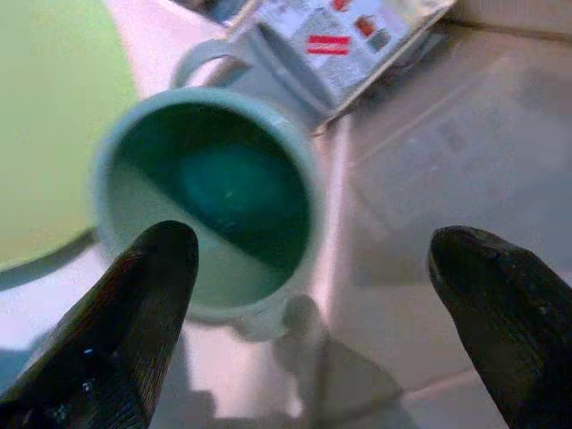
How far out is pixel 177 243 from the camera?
0.088m

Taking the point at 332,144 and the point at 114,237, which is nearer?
the point at 114,237

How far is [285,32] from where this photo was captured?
1.170 feet

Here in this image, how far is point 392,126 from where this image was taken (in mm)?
329

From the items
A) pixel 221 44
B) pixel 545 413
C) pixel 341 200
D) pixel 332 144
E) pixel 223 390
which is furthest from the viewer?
pixel 332 144

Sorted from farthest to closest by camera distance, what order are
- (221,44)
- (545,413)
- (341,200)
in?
(341,200) → (221,44) → (545,413)

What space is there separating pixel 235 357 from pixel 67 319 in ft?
0.366

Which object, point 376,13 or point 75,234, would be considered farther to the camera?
point 376,13

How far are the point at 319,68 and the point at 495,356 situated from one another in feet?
1.128

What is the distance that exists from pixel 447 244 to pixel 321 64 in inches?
12.55

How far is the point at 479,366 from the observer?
8.0 cm

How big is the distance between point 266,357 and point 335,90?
290 mm

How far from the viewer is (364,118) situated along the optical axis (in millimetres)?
398

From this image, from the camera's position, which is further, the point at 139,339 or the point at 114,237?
the point at 114,237

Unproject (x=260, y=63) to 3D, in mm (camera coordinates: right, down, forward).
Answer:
(-16, -87, 215)

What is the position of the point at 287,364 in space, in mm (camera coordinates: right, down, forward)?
(0, 76, 178)

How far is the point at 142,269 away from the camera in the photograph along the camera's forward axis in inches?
2.84

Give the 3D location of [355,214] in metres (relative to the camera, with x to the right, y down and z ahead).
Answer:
(0.050, 0.003, 0.267)

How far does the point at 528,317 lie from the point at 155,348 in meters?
0.069

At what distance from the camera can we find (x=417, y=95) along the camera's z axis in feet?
1.098

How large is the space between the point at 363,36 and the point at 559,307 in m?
0.343

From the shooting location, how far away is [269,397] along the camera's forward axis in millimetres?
161

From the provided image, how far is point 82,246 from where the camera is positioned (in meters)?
0.142
